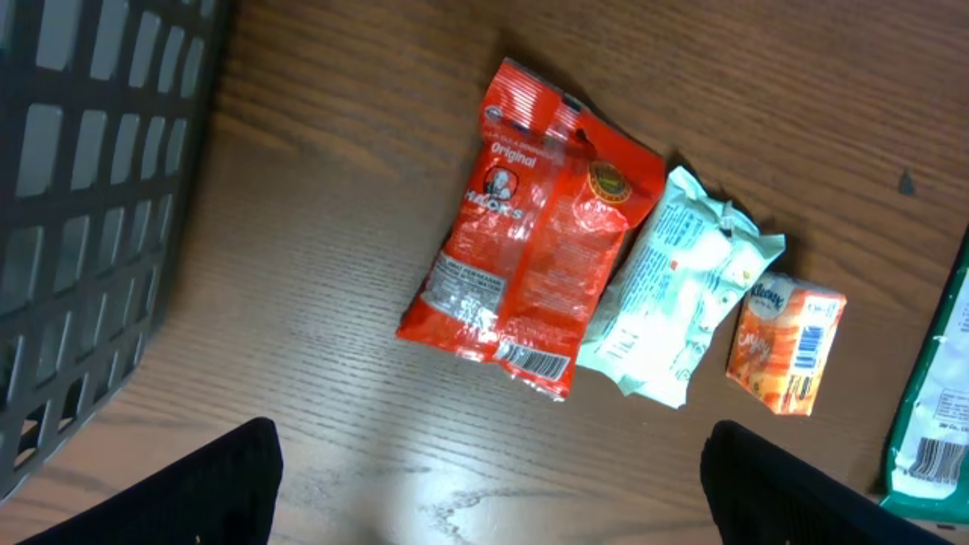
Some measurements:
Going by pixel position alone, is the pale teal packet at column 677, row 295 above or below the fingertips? The pale teal packet at column 677, row 295 appears above the fingertips in the image.
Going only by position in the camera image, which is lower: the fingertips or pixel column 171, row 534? Pixel column 171, row 534 is lower in the camera image.
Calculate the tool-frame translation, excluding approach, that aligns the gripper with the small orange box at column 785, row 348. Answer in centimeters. The in-plane displacement from the gripper axis to the small orange box at column 785, row 348 amounts to 16.8 centimeters to the right and 8.7 centimeters down.
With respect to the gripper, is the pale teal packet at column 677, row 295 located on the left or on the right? For the pale teal packet at column 677, row 295, it's right.
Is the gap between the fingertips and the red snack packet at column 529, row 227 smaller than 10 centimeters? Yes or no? No.
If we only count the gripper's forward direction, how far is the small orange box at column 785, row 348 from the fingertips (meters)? Approx. 0.158 meters.
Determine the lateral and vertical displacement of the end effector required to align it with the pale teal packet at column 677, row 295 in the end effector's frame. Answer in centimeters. In the gripper's frame, pointing the fingers straight at the pale teal packet at column 677, row 295 calls for a shift of 11.1 centimeters to the right and 6.5 centimeters down.
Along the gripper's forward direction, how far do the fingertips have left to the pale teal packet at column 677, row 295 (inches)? 7.1 inches along the approach axis.
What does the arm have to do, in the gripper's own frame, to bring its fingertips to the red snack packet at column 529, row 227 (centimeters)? It's 2.3 centimeters to the right, 2.2 centimeters down and 17.7 centimeters forward in the gripper's frame.
